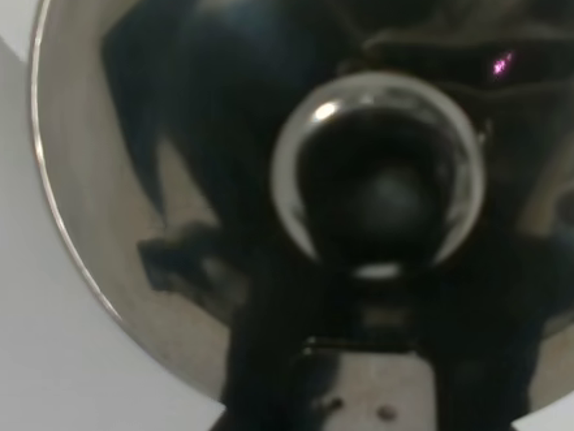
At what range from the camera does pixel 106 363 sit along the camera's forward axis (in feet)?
1.15

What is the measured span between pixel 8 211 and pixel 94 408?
3.55 inches

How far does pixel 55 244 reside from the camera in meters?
0.35

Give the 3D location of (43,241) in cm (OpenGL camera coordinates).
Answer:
(-10.4, -1.1, -34.8)

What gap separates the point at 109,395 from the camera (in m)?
0.35

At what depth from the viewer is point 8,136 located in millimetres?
351

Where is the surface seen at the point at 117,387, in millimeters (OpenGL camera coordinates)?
(-72, -74, -350)

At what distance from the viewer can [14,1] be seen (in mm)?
306

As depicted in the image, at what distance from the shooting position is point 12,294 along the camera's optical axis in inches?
13.20

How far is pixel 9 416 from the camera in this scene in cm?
32.5

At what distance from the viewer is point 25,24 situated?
1.021 ft

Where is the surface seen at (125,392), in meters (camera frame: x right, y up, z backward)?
(-0.069, -0.076, -0.351)

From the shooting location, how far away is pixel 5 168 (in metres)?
0.35
